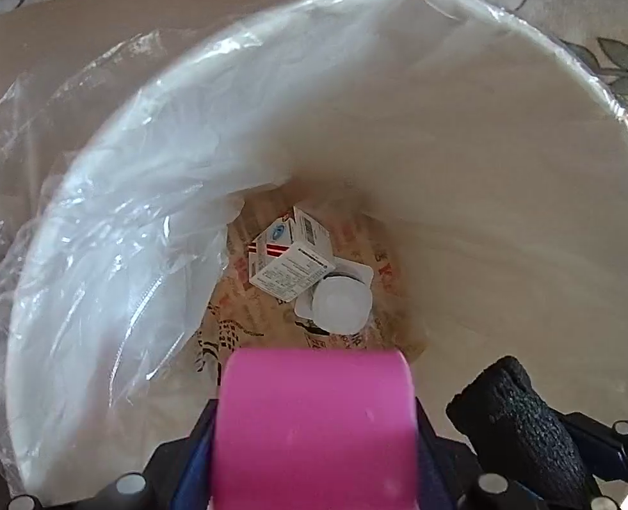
Give the 3D distance separating the surface at (404, 283) and the surface at (67, 205). Use metres. Round it. Reply in plain English.
Answer:
The segment joining the surface at (404, 283) and the surface at (67, 205) has a length of 0.31m.
In this picture, how far from the camera is the surface at (465, 328), in metres? Round it. Reply in plain English.
Answer:
The surface at (465, 328) has a depth from the camera of 0.26m.
I want the depth gap: how far behind the surface at (280, 64) is the surface at (404, 283), in metres? Round it. Reply in plain English.
Answer:
The distance from the camera to the surface at (404, 283) minus the distance to the surface at (280, 64) comes out to 0.26m.
How much distance lies between the surface at (289, 343) and the surface at (280, 64), point to point, in metres? Round it. Reply in plain English.
Answer:
The estimated distance from the surface at (280, 64) to the surface at (289, 343) is 0.28m.
From where this photo was taken, how far away is the surface at (310, 53), in metres? Round it. Reply in plain English.
Answer:
The distance between the lens and the surface at (310, 53) is 0.08m.
Estimate the distance between the camera and the surface at (289, 343). Use metres. Round it. Reply in plain English.
Answer:
The estimated depth of the surface at (289, 343) from the camera is 0.33m.
how far is it the surface at (310, 53) to the surface at (465, 328)
Use metres. Round it. Reply in plain English.
Answer:
A straight line from the surface at (310, 53) to the surface at (465, 328) would be 0.23m long.
is the surface at (67, 205) closer than 0.09m to the camera
Answer:
yes
